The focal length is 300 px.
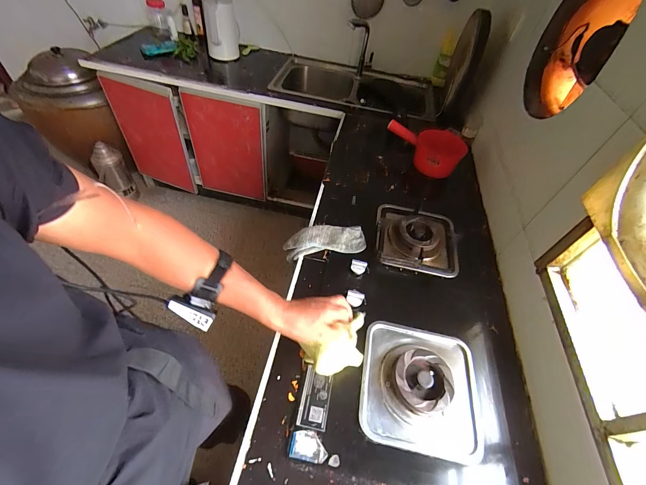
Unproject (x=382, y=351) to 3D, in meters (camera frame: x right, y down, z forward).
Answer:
(0.127, 0.236, 0.643)

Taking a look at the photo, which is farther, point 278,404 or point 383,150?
point 383,150

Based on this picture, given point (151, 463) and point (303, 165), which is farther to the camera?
point (303, 165)

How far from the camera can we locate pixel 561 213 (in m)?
0.68

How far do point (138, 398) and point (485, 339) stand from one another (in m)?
0.68

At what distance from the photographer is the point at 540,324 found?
2.229 feet

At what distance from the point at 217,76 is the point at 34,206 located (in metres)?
1.46

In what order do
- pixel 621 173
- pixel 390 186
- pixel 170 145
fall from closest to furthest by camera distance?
pixel 621 173
pixel 390 186
pixel 170 145

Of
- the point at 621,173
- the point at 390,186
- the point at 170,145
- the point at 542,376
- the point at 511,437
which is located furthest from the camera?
the point at 170,145

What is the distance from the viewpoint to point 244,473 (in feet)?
1.61

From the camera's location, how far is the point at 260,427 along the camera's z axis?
53.1 centimetres

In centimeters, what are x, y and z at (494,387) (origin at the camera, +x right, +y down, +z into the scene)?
(36.0, 30.5, 62.7)

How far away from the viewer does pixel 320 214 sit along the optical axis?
3.088ft

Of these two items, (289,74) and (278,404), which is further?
(289,74)

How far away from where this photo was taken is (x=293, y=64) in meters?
1.58

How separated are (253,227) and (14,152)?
1.60 metres

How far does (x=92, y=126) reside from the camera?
61.37 inches

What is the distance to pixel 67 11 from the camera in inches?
62.16

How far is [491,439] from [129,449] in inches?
23.23

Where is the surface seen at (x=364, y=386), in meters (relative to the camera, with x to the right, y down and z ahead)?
(0.081, 0.283, 0.588)

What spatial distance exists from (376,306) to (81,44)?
7.266 feet

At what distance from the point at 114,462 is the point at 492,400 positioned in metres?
0.64

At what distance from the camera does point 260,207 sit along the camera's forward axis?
1877 millimetres
